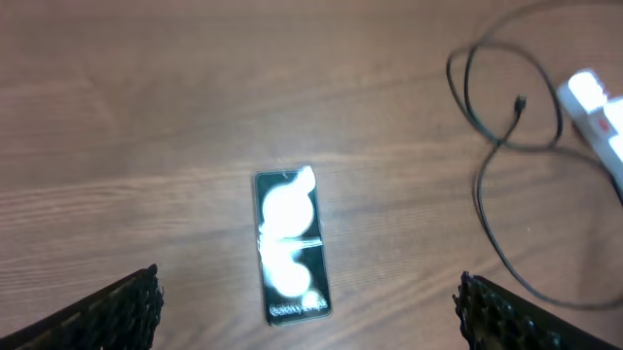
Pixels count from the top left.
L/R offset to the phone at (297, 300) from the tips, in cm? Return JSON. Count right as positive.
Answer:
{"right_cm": -1.6}
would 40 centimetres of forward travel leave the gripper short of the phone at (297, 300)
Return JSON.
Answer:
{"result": false}
